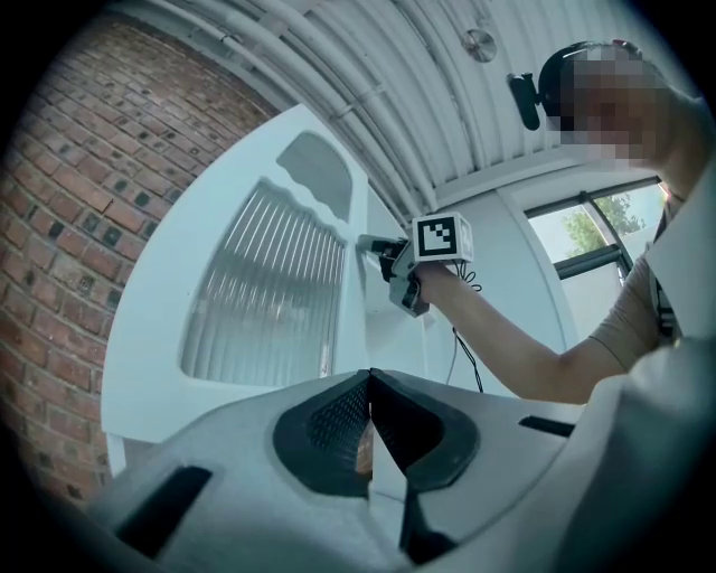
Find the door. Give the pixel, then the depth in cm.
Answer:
(269, 292), 17.3 cm

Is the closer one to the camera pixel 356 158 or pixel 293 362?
pixel 293 362

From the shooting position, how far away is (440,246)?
0.702ft

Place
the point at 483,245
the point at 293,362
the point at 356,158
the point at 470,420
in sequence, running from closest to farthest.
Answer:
the point at 470,420
the point at 293,362
the point at 356,158
the point at 483,245

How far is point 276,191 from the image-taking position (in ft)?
0.673

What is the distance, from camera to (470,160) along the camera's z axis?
1.182 m

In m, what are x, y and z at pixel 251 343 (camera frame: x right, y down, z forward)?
(-0.109, 0.055, 0.143)

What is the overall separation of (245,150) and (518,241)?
5.057 ft

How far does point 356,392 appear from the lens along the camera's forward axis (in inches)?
3.46

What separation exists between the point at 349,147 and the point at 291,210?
1.039m

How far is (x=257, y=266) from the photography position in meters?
0.167

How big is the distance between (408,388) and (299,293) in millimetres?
171

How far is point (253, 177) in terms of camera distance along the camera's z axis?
170 millimetres

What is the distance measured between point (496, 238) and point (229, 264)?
5.003ft

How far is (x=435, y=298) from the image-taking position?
251 millimetres

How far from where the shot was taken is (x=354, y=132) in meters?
0.793

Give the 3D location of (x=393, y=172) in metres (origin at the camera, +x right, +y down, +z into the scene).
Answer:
(0.206, -0.774, 1.018)
